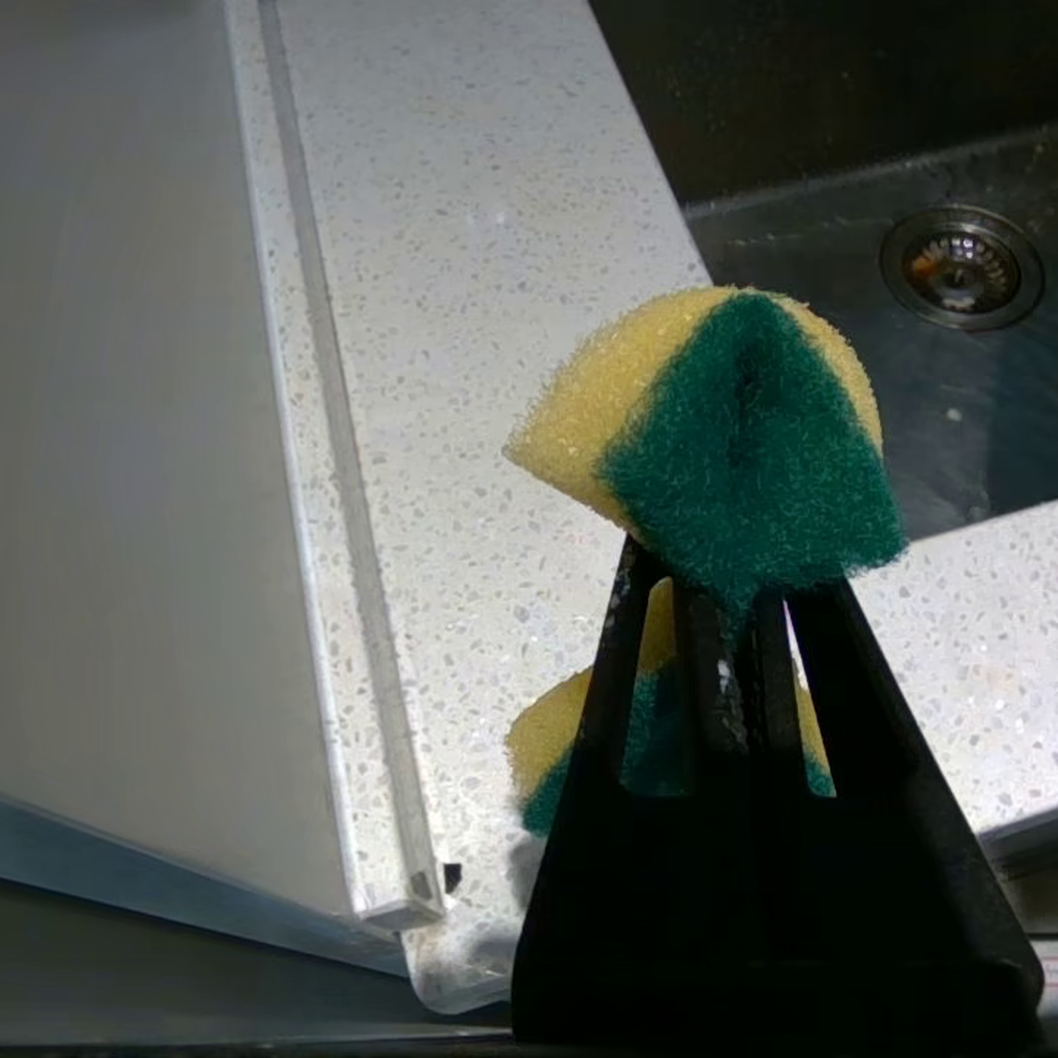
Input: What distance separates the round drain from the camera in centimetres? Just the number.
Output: 69.6
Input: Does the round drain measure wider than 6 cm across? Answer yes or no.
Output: yes
